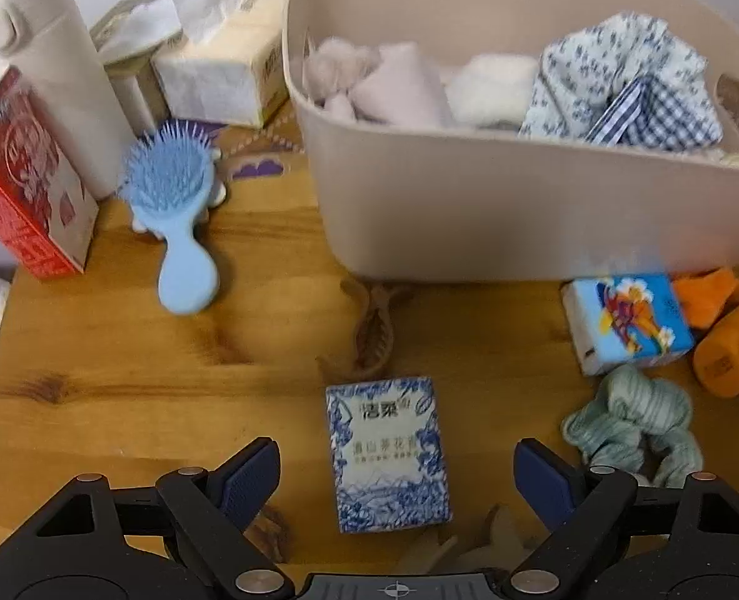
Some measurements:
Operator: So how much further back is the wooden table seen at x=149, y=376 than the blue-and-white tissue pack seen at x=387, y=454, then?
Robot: 0.041 metres
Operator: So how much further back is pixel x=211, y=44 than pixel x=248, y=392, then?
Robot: 0.036 metres
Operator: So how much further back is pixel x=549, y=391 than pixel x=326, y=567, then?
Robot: 0.037 metres
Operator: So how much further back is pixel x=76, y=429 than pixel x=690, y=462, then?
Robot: 0.040 metres
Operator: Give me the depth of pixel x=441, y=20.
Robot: 0.283 metres
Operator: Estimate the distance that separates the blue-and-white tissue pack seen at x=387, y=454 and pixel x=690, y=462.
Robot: 0.146 metres
